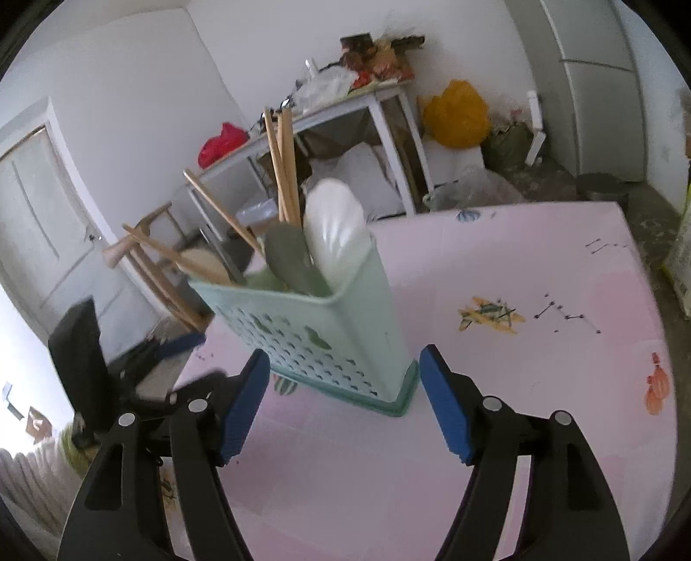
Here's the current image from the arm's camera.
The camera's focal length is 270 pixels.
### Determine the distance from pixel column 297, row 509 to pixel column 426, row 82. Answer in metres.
Around 2.13 metres

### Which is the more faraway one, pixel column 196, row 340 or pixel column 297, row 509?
Pixel column 196, row 340

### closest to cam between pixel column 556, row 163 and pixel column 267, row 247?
Pixel column 267, row 247

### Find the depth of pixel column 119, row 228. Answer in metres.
Around 1.29 metres

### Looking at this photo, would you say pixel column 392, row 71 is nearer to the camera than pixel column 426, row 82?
Yes

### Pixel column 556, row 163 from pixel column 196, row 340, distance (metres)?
Around 2.15 metres

